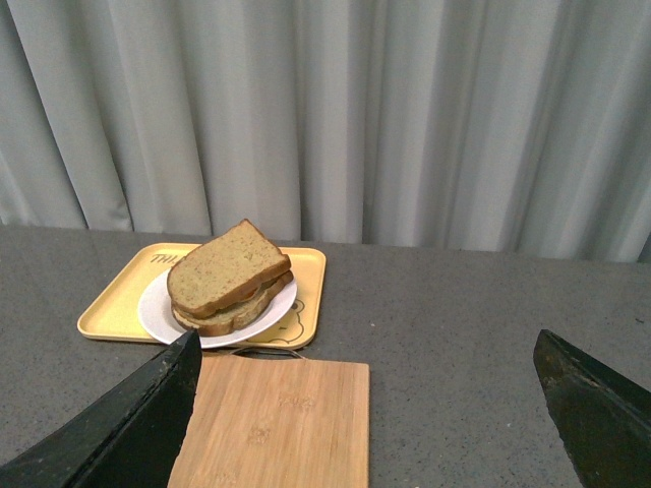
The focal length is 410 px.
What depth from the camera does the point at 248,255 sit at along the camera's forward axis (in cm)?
51.4

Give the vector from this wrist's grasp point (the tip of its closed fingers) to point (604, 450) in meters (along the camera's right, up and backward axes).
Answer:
(0.046, -0.017, 0.023)

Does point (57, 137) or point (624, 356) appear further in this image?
point (57, 137)

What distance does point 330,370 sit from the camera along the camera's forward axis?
0.446 meters

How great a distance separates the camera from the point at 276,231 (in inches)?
28.54

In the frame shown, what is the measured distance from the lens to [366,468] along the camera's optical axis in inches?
13.28

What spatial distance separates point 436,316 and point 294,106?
14.87 inches

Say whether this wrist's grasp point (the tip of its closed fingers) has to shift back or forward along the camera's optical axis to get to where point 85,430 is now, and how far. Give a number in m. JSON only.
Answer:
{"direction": "back", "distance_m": 0.034}

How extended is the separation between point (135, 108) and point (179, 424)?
0.628 meters

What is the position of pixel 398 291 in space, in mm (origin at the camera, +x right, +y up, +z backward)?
(106, -62, -596)

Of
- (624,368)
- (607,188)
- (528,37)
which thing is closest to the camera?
(624,368)

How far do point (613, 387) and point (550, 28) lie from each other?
1.973ft

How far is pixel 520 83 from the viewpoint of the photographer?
0.572 metres

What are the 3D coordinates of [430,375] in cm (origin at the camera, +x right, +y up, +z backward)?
(11.8, -14.3, -45.6)

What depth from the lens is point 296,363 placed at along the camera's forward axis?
45.6 centimetres

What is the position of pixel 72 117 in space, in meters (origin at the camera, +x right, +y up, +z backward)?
(-0.399, 0.208, -0.633)

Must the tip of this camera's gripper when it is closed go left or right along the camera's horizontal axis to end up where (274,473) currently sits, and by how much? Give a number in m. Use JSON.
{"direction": "left", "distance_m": 0.051}

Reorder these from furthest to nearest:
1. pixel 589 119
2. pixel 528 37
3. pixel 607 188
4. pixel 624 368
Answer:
pixel 607 188, pixel 589 119, pixel 528 37, pixel 624 368

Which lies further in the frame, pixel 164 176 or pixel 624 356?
pixel 164 176

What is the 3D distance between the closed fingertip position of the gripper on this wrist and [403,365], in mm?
395

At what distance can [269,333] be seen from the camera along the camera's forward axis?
0.514m

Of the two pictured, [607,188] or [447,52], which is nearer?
[447,52]

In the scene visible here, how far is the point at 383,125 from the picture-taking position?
64.8 centimetres

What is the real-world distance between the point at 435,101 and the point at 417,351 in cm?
36.2

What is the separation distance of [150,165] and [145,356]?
0.328 metres

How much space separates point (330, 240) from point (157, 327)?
349mm

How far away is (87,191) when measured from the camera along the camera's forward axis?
706 millimetres
